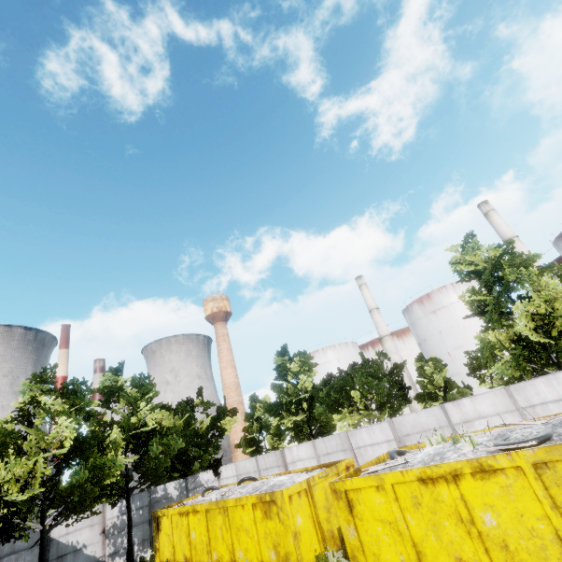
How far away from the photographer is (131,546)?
16.6 metres

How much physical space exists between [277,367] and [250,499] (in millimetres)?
13722

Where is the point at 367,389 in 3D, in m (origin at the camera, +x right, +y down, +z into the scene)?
(5.77, 7.30, 20.04)

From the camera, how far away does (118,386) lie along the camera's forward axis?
20162 millimetres

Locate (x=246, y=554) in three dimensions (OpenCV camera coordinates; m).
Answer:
(-1.39, 11.23, 12.31)

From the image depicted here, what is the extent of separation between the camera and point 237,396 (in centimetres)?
7093

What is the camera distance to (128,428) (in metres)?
19.8

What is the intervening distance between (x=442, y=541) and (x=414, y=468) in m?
1.66

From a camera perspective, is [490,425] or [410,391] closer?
[490,425]

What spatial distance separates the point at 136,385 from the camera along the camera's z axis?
19.9m

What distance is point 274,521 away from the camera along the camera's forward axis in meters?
11.6

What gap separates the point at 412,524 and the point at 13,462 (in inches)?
589

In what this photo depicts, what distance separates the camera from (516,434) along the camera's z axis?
332 inches

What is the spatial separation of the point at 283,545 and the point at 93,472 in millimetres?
9887

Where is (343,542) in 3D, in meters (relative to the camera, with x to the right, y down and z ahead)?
(2.27, 9.58, 10.99)

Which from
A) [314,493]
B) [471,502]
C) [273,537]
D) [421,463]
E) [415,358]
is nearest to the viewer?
[471,502]

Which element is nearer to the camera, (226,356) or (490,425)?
(490,425)

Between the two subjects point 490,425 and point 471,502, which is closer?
point 471,502

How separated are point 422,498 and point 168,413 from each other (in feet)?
73.8

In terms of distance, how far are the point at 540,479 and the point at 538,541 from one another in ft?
4.24

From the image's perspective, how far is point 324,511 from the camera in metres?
12.3

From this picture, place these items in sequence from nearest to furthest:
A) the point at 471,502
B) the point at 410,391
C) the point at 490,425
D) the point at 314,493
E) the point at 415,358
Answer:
the point at 471,502 < the point at 314,493 < the point at 490,425 < the point at 415,358 < the point at 410,391

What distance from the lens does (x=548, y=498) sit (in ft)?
21.3
